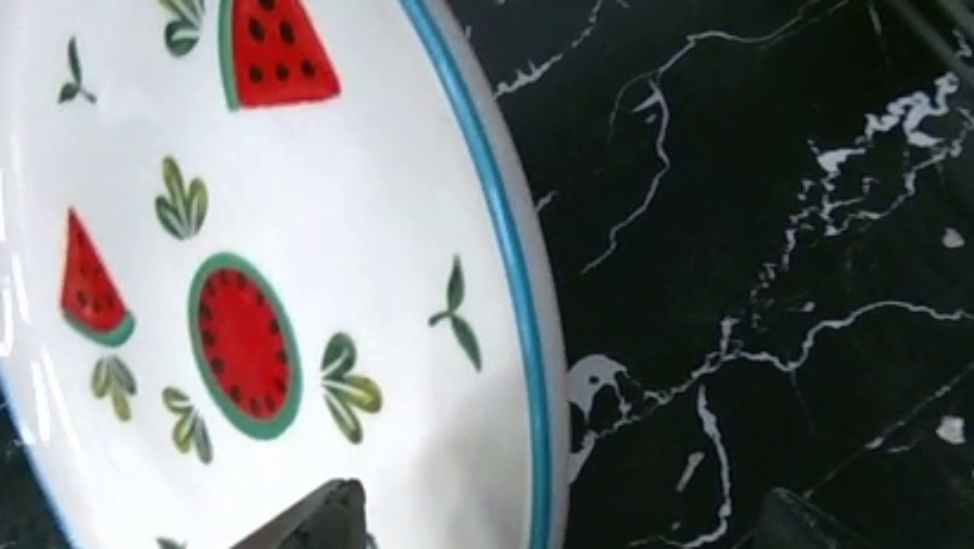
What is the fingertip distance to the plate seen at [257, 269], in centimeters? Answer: 7.7 cm.
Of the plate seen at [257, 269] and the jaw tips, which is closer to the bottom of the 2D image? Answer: The jaw tips.
